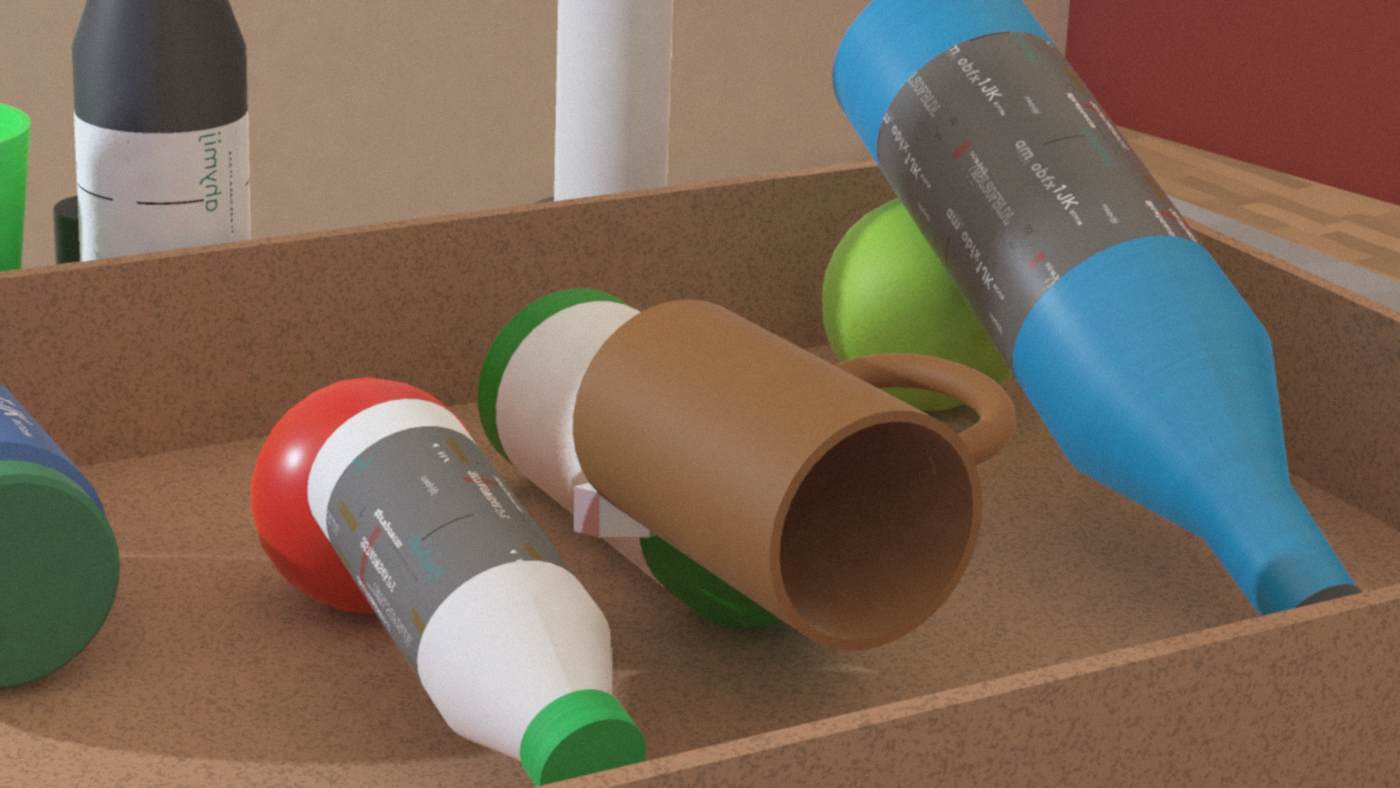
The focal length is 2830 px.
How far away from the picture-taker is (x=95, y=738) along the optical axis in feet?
2.624

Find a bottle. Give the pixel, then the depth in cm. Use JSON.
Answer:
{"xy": [472, 591], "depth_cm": 74.8}

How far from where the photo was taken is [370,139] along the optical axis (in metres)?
3.861

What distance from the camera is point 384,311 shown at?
40.17 inches

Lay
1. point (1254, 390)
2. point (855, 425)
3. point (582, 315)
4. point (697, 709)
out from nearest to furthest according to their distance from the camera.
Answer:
1. point (855, 425)
2. point (697, 709)
3. point (1254, 390)
4. point (582, 315)

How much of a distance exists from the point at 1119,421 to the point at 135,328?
0.338m

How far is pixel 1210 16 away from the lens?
15.170 ft

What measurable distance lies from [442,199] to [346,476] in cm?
320.6

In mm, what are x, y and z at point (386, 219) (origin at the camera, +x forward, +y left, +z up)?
(3922, 434, 242)

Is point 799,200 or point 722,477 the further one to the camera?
point 799,200

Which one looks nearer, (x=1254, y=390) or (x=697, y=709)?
(x=697, y=709)

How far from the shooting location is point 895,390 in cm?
103.6

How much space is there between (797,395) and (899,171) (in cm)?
25.7

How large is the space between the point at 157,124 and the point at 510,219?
0.448 feet

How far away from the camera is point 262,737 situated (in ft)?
2.638

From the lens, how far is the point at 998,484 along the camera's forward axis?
997mm

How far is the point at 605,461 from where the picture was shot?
79.8cm

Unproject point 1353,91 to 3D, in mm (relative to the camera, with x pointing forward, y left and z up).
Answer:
(4455, -1028, 476)
